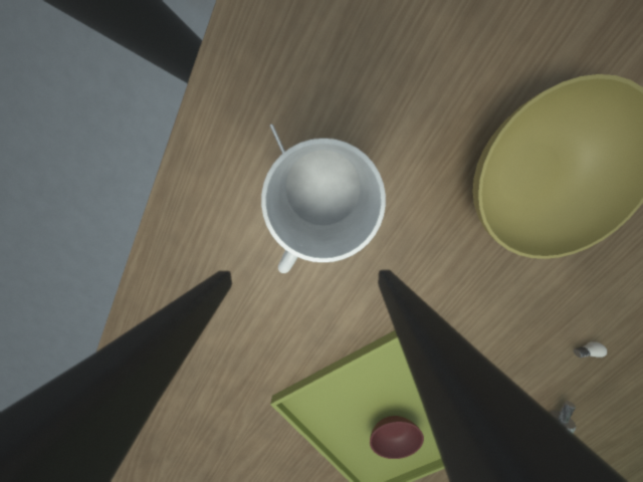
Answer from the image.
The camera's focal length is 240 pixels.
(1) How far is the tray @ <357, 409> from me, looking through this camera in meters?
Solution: 0.371 m or so.
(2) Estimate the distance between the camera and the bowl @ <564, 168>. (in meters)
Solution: It's roughly 0.257 m from the lens.
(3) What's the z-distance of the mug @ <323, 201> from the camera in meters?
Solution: 0.269 m, roughly.
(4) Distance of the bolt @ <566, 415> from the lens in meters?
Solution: The camera is 0.353 m from the bolt @ <566, 415>.
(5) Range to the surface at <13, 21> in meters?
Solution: Looks like 0.898 m.
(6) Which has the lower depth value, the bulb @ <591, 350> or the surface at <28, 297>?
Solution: The bulb @ <591, 350> is in front.
